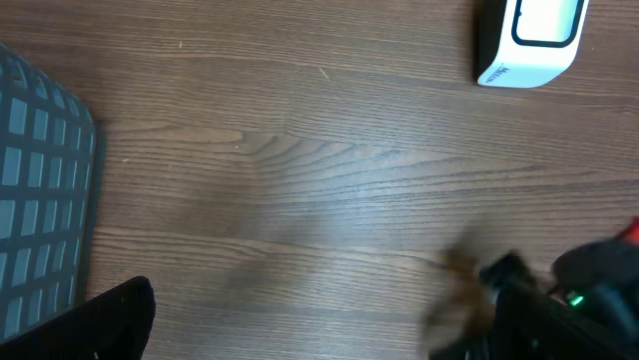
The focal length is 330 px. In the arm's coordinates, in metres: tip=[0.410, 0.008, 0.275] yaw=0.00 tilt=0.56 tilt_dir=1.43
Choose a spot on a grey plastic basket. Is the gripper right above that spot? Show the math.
Grey plastic basket: pixel (47, 126)
Going straight down, the gripper lands at: (298, 234)
Offset right in the picture ≈ -0.211 m
Offset up in the picture ≈ 0.093 m
Picture right, in the arm's axes = (cos(yaw), sin(yaw)) = (cos(0.00), sin(0.00)) = (1.000, 0.000)
Picture up, in the arm's axes = (-sin(yaw), cos(yaw)) = (0.000, 1.000)
Move = offset right × picture right + offset up × picture up = -0.211 × (1.000, 0.000) + 0.093 × (0.000, 1.000) = (-0.211, 0.093) m
Goal = tip + move = (0.410, 0.008) + (-0.211, 0.093) = (0.199, 0.101) m
Distance to move = √((-0.211)² + 0.093²) = 0.231 m
Lined up (within 0.02 m)? 0.231 ≥ 0.02, so no
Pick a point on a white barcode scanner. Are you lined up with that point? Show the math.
White barcode scanner: pixel (529, 28)
Going straight down, the gripper lands at: (298, 234)
Offset right in the picture ≈ 0.242 m
Offset up in the picture ≈ 0.224 m
Picture right, in the arm's axes = (cos(yaw), sin(yaw)) = (cos(0.00), sin(0.00)) = (1.000, 0.000)
Picture up, in the arm's axes = (-sin(yaw), cos(yaw)) = (0.000, 1.000)
Move = offset right × picture right + offset up × picture up = 0.242 × (1.000, 0.000) + 0.224 × (0.000, 1.000) = (0.242, 0.224) m
Goal = tip + move = (0.410, 0.008) + (0.242, 0.224) = (0.652, 0.232) m
Distance to move = √(0.242² + 0.224²) = 0.330 m
Lined up (within 0.02 m)? 0.330 ≥ 0.02, so no
